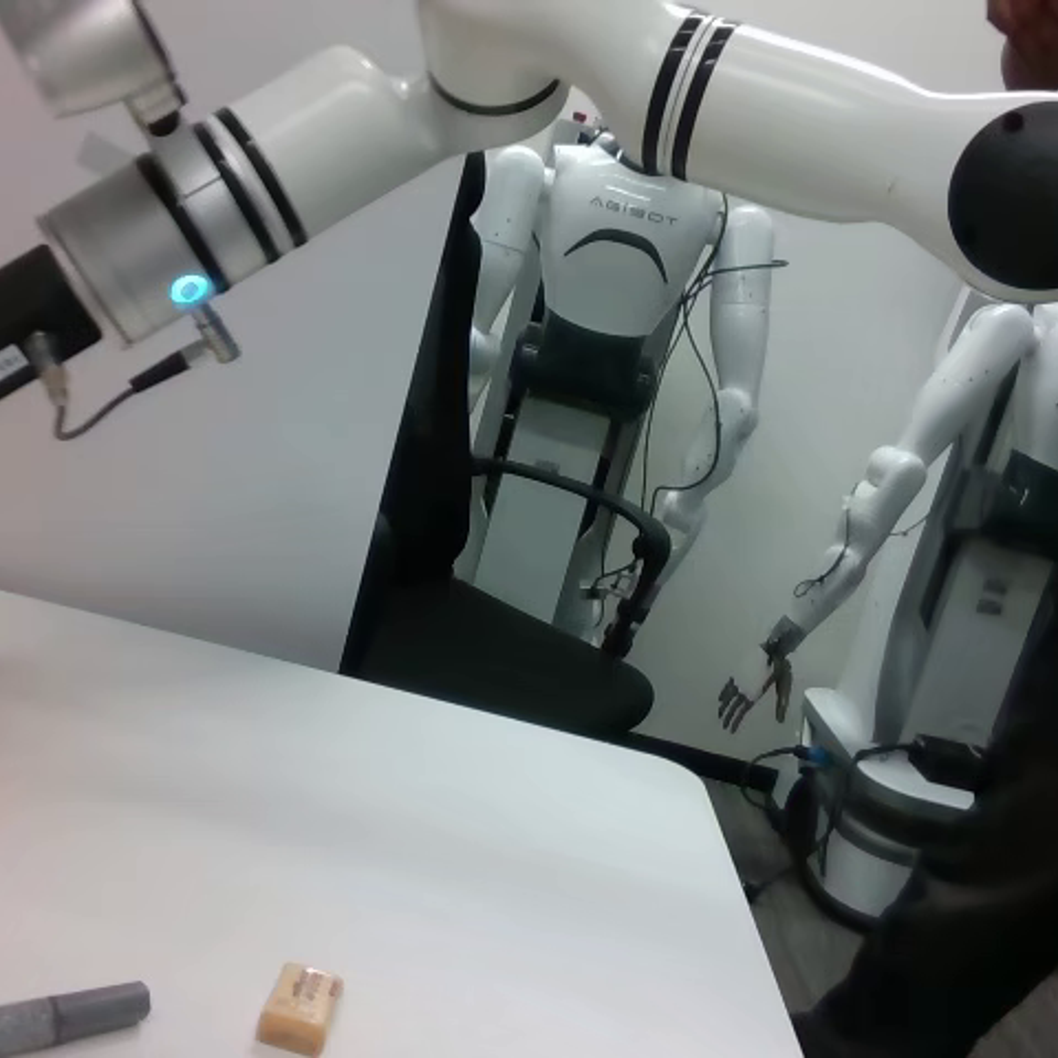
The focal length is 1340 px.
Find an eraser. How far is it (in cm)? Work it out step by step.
Position in the image: (298, 1006)
Edge pixels: (268, 1000), (332, 1018)
Apparent size = sqrt((332 - 268)^2 + (1018 - 1000)^2) = 66 px
Real size ≈ 2.2 cm
Depth = focal length * real size / apparent size = 1340 * 2.2 / 66 = 44.7 cm
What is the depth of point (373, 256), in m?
0.81
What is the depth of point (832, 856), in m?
2.53
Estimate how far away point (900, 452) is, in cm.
241.3
